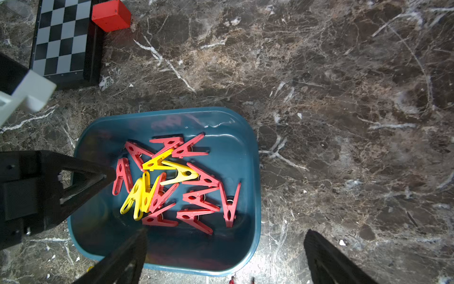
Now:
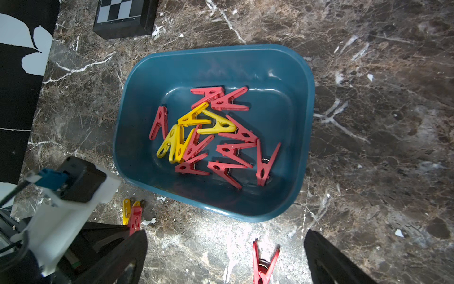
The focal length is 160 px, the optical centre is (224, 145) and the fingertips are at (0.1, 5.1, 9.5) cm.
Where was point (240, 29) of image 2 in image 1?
[188, 78]
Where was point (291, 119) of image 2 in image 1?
[246, 159]
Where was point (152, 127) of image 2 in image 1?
[114, 182]
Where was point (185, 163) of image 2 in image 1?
[152, 215]
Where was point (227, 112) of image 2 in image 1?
[188, 159]
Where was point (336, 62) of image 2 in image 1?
[273, 104]
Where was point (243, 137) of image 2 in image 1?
[206, 183]
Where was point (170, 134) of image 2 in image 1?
[134, 189]
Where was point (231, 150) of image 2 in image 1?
[197, 197]
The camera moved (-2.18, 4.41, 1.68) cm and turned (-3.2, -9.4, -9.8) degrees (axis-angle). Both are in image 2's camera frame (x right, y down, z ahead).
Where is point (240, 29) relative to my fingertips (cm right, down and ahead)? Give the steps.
In image 1: (188, 78)
Lens distortion: small, but non-square pixels can throw off triangulation
Depth by eye ≈ 24.9 cm
Right of the camera ≈ 2.5 cm
Down from the camera ≈ -16.9 cm
From the fingertips = (right, down, depth) - fingertips = (2.5, -16.9, 24.9) - (0.1, 5.1, 9.5) = (2.4, -22.0, 15.4) cm
Would closing now pinch that exact spot? no
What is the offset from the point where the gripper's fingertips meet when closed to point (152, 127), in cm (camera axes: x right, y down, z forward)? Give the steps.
In image 1: (114, 182)
Lens distortion: small, but non-square pixels can throw off triangulation
Depth by eye ≈ 26.8 cm
Right of the camera ≈ -12.2 cm
Down from the camera ≈ -2.9 cm
From the fingertips = (right, down, depth) - fingertips = (-12.2, -2.9, 26.8) - (0.1, 5.1, 9.5) = (-12.3, -8.0, 17.3) cm
Would closing now pinch that exact spot? no
